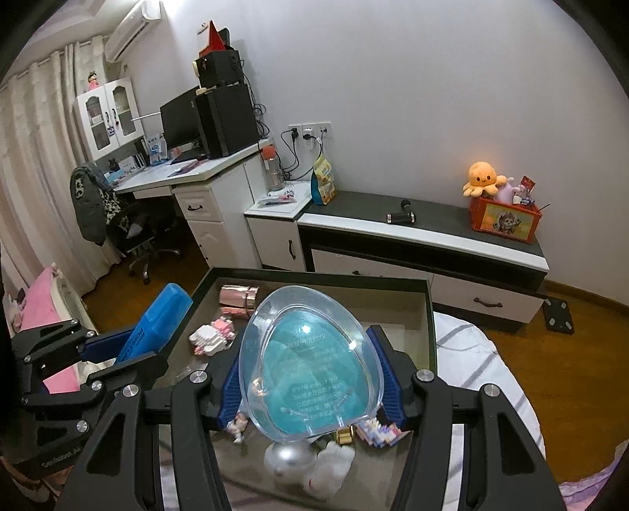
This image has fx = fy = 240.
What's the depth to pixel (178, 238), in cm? Approx. 195.9 centimeters.
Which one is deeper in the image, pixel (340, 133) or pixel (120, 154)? Pixel (120, 154).
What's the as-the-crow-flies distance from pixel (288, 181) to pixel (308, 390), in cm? Approx. 139.0 centimeters.
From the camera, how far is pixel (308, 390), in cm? Approx. 8.2 centimeters.
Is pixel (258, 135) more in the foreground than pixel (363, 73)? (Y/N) N.
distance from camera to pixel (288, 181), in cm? Approx. 134.9 centimeters.
